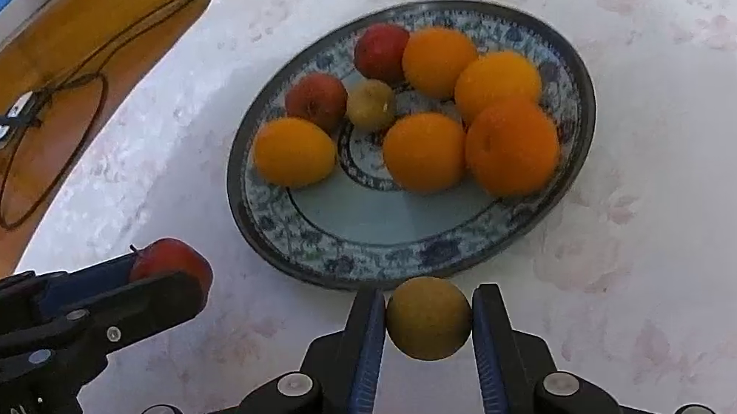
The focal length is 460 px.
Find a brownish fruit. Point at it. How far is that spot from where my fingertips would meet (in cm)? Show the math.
Where the fingertips would meet: pixel (434, 307), depth ≈ 12.9 cm
Brownish fruit: pixel (428, 317), depth ≈ 11.5 cm
Ahead = object depth - fingertip depth = 11.5 - 12.9 = -1.4 cm
Right of the fingertips ≈ -0.2 cm
Down from the fingertips ≈ -0.1 cm
Straight-line distance = sqrt(ahead^2 + right^2 + down^2) = sqrt((-1.4)^2 + (-0.2)^2 + (-0.1)^2) = 1.4 cm
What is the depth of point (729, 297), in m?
0.136
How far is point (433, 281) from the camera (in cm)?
12.2
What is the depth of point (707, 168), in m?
0.168
